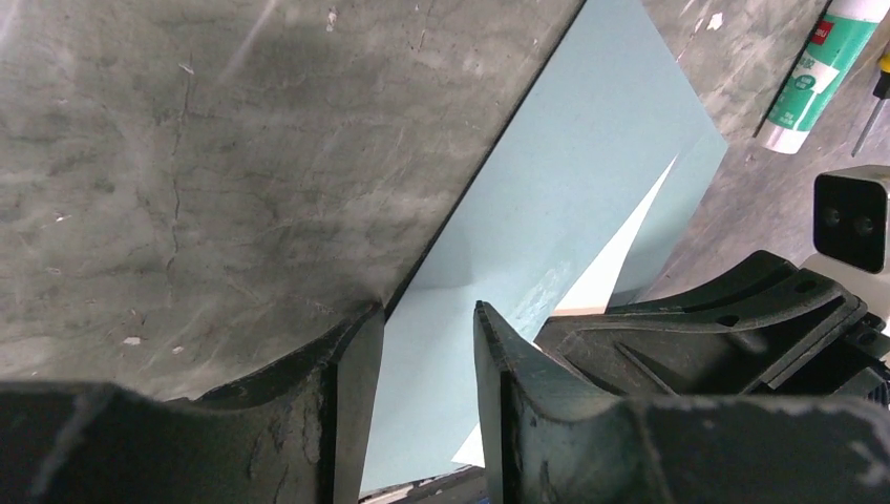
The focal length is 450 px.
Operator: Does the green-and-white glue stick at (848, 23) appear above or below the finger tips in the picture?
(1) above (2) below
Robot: 1
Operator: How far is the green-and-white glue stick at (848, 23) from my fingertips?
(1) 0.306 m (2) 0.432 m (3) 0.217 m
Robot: 3
